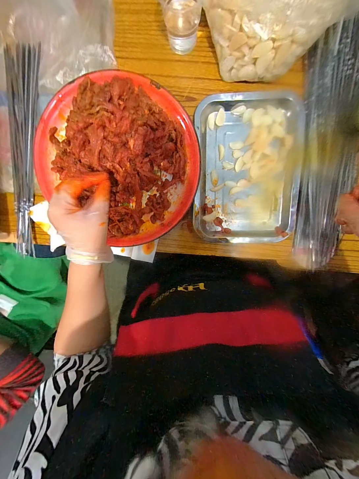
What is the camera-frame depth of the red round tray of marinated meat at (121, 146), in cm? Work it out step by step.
Edges: (114, 69), (114, 247)
Real size across the line of sight: about 30.8 cm
Size in the image = 247 - 69 = 178 px
Focal length: about 180 px
Distance from the camera = focal length * real size / size in the image = 180 * 30.8 / 178 = 31.1 cm
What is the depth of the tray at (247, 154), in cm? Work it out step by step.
Edges: (248, 92), (248, 242)
Real size across the line of sight: about 27.6 cm
Size in the image = 242 - 92 = 150 px
Distance from the camera = focal length * real size / size in the image = 180 * 27.6 / 150 = 33.1 cm
